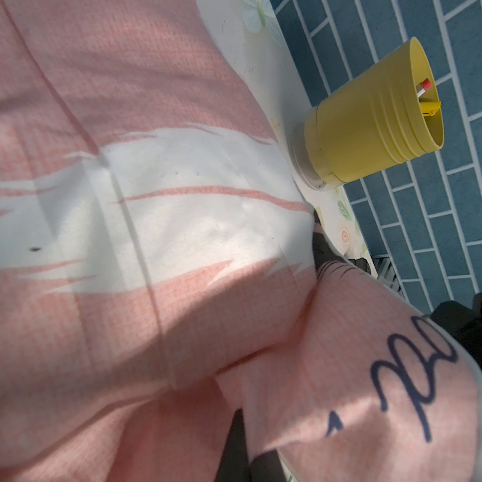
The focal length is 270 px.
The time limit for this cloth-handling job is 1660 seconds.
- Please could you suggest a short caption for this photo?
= Pink and white cloth near a yellow cup
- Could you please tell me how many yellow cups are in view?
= One yellow cup.
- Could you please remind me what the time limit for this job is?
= The time limit for this job is 1660 seconds.
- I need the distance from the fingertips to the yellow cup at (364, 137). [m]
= 0.315
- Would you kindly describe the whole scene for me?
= A pink and white cloth with dark looping marks fills much of the view, with some of it bunched up near the gripper. Beyond it, a yellow cup with something red and something yellow inside stands on a pale, patterned surface. Blue tiles with light lines between them run along the upper right.
